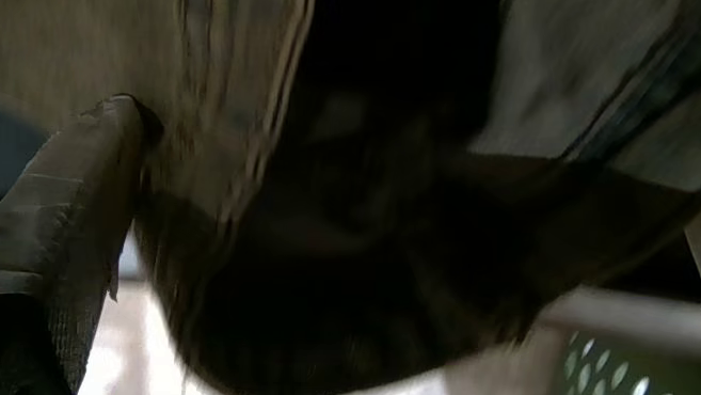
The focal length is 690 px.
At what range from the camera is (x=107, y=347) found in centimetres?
55.2

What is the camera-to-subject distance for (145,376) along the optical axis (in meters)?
0.555

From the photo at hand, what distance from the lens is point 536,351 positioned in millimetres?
571

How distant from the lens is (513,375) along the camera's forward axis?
57.5 centimetres

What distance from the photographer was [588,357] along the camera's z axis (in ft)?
1.646
